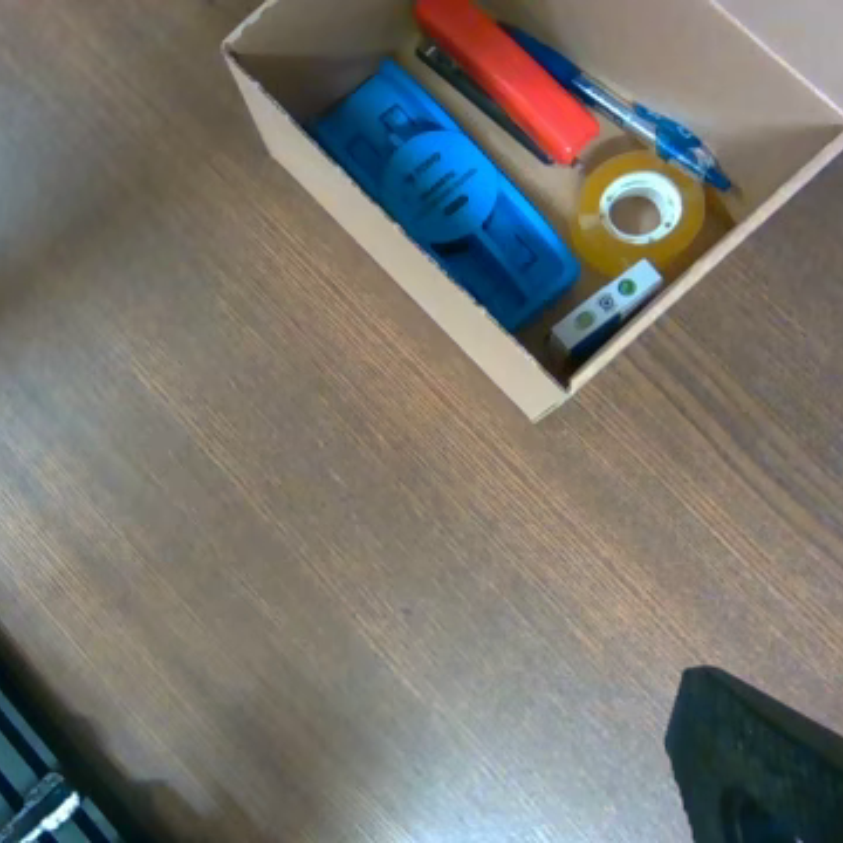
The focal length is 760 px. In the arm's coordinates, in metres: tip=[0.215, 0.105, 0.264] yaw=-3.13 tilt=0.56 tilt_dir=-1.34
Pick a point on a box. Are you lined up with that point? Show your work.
Box: pixel (783, 73)
Going straight down, the gripper lands at: (389, 557)
Error right in the image ≈ 0.142 m
Error up in the image ≈ 0.177 m
Image right, in the arm's axes = (cos(yaw), sin(yaw)) = (cos(-3.13), sin(-3.13)) = (-1.000, -0.012)
Image up, in the arm's axes = (-sin(yaw), cos(yaw)) = (0.012, -1.000)
Move = error right * image right + error up * image up = 0.142 * (-1.000, -0.012) + 0.177 * (0.012, -1.000) = (-0.140, -0.179) m
Goal = tip + move = (0.215, 0.105) + (-0.140, -0.179) = (0.075, -0.074) m
Distance to move = sqrt((-0.140)^2 + (-0.179)^2) = 0.227 m
Lined up (within 0.02 m)? 0.227 >= 0.02, so no
